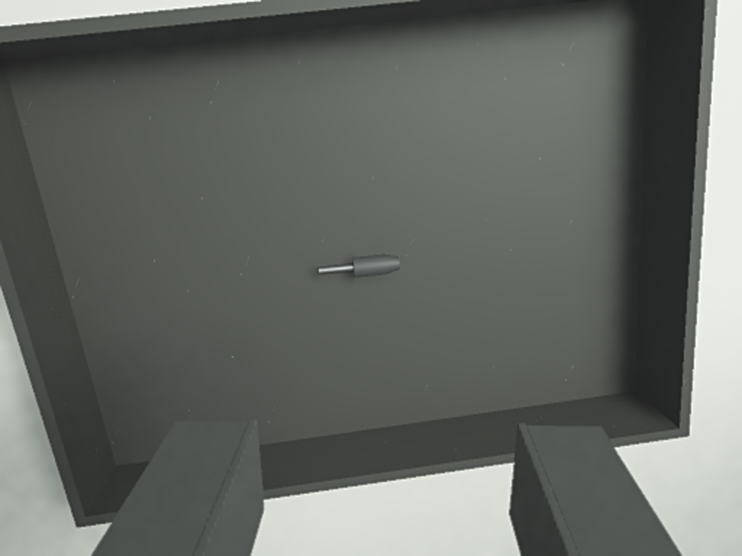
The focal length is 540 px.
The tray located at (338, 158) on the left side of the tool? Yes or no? Yes.
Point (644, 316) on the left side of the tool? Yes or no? No.
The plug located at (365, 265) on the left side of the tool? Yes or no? Yes.
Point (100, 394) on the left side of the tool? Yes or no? Yes.
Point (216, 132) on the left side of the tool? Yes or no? Yes.
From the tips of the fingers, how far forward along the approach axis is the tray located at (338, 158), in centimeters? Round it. Roughly 19 cm.
